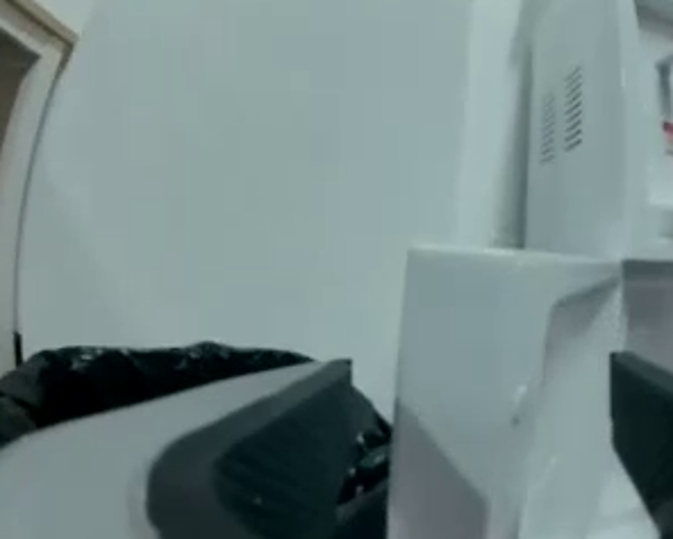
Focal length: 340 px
(1) What's the depth to the surface at <242, 153>? Use centimetres. Answer in JSON.
Solution: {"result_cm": 33.9}
(2) Give the 3D distance separating the surface at <271, 128> and the surface at <583, 153>. Use centimetres. Answer in JSON.
Solution: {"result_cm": 35.2}
(3) Can you tell how far the surface at <276, 340> is from the camera? Use centimetres. Answer in JSON.
Solution: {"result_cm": 33.8}
